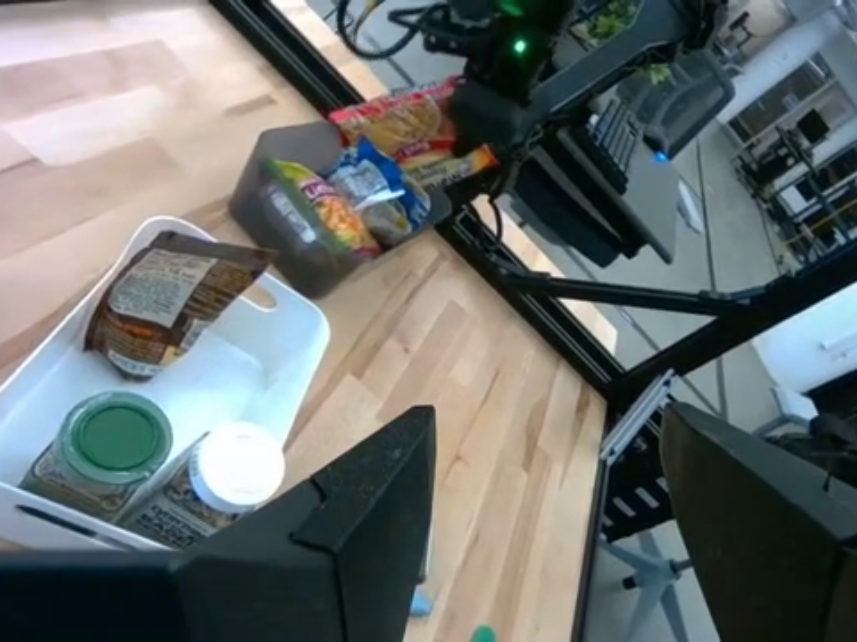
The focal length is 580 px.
### Tearing strips off a print of this image starting at its top, which of the packet @ x=186, y=275 or the spice jar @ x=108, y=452 is torn away first?
The packet.

### Moving sideways at a steady speed, the spice jar would exit the picture quickest by heading which way, right or left?
Left.

### If this image were projected onto a see-through screen, is the tray @ x=241, y=375 on the right or left for viewers behind the screen?
Right.

